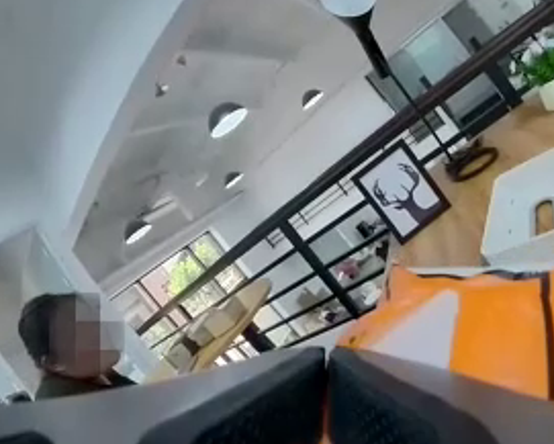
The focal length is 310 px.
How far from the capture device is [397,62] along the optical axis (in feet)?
17.335

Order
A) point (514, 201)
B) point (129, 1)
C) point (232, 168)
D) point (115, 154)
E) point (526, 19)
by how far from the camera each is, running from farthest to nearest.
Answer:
point (232, 168) > point (115, 154) > point (129, 1) > point (526, 19) > point (514, 201)

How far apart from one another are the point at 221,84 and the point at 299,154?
222.2 cm

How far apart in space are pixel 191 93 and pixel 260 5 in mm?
1713

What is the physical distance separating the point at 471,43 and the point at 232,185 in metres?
5.664

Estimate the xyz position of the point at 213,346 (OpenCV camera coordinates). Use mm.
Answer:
(-263, 504, 1228)

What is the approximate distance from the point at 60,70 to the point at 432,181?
2.695 metres

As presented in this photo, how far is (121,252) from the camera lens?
224.25 inches

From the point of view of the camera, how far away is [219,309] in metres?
1.338

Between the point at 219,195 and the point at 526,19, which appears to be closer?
the point at 526,19

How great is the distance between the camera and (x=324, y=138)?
6.087 meters

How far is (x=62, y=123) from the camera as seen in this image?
226.7 centimetres

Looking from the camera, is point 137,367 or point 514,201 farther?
point 137,367

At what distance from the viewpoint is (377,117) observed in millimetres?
5557

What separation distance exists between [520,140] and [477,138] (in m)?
0.300

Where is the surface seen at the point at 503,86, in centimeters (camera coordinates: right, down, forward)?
(89.6, -53.8, 96.6)

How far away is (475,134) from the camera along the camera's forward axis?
1145 millimetres

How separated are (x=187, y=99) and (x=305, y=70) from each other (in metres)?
2.500

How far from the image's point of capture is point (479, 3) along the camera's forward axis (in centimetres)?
408.4

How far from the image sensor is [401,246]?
69.7cm

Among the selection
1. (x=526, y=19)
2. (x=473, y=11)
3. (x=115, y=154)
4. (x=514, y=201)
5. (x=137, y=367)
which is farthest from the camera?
(x=473, y=11)

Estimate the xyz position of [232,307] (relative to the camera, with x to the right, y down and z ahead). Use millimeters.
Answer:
(-197, 370, 1330)

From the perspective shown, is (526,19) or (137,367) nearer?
(526,19)
